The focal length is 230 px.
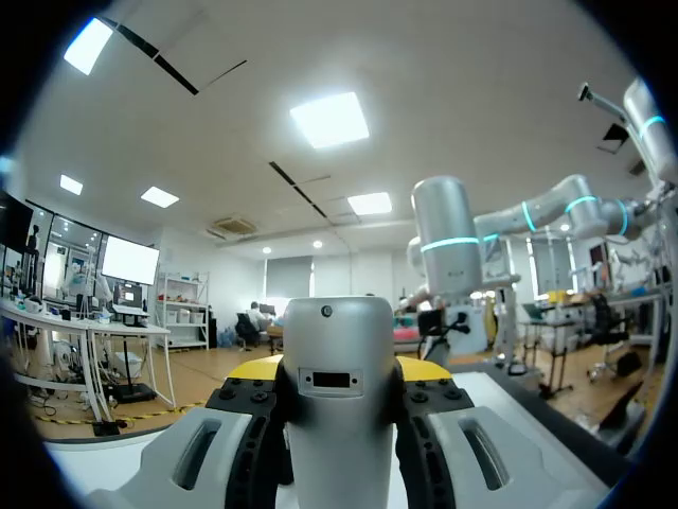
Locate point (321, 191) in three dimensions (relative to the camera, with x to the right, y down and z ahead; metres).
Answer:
(-0.329, -1.023, 3.109)

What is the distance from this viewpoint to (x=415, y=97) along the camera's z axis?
150.2cm

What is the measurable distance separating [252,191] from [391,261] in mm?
3371

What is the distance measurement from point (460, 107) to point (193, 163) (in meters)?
3.04

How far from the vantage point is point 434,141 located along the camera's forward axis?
2.04 meters

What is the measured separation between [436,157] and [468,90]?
103.8cm

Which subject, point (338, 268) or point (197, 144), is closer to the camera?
point (197, 144)

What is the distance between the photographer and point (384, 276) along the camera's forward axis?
16.563 feet

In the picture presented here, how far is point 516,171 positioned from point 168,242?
6.37 metres

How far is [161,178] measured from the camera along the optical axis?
87.68 inches

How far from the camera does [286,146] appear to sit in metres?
2.15

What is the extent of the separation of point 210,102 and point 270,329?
7.677 ft

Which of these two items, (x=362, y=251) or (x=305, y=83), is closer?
(x=305, y=83)

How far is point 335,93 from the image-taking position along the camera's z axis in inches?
59.61

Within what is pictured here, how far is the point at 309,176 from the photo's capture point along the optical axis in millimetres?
2742

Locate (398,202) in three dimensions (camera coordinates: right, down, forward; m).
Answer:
(0.866, -0.964, 3.418)

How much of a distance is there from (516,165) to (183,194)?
485.6cm

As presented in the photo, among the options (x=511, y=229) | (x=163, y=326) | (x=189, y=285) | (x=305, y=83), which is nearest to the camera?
(x=511, y=229)

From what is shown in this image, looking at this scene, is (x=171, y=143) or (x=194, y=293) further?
(x=194, y=293)

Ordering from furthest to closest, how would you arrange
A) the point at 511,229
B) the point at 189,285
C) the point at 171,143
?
the point at 189,285
the point at 171,143
the point at 511,229

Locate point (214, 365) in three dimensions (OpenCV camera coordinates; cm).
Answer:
(-210.6, 166.6, 292.5)

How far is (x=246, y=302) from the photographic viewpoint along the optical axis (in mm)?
5383

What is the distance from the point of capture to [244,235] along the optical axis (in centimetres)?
472.1
